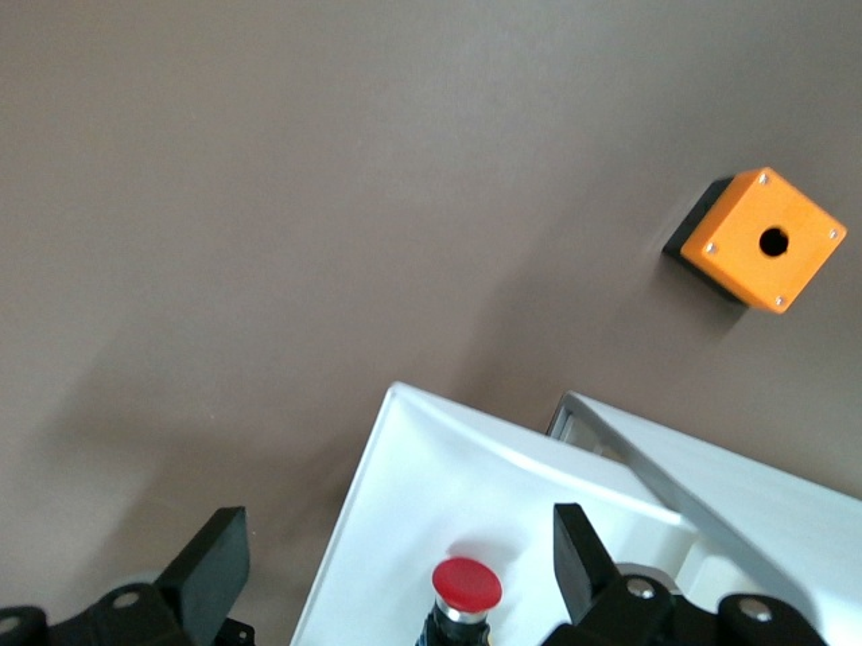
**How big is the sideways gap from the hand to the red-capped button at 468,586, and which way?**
To be in line with the red-capped button at 468,586, the fingertips should slide 3.0 cm to the right.

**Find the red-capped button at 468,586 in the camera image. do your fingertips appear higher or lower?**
The fingertips are higher in the camera image.

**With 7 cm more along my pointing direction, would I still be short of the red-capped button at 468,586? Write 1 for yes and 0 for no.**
1

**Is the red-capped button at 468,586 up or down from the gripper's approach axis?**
For pointing at the red-capped button at 468,586, the required vertical shift in the tool frame is down.

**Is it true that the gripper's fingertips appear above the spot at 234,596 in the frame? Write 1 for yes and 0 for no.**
1.

